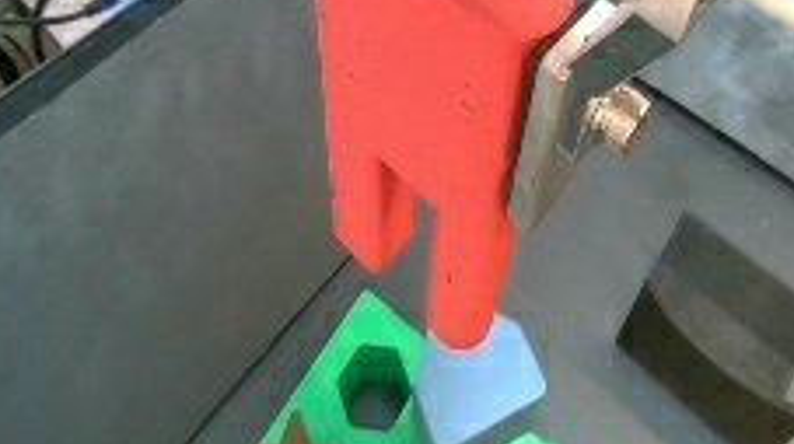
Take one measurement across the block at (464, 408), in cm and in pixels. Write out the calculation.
Actual size ~ 6.6 cm
Opposite edges: (416, 417), (543, 394)
Apparent size = sqrt((543 - 416)**2 + (417 - 394)**2) = 129 px
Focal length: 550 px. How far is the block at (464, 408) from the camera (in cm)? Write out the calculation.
Depth = focal length * actual size / apparent size = 550 * 6.6 / 129 = 28.1 cm
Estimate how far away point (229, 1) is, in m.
0.432
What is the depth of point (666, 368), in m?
0.429
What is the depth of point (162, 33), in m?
0.404
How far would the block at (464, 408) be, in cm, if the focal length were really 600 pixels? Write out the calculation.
Depth = focal length * actual size / apparent size = 600 * 6.6 / 129 = 30.7 cm
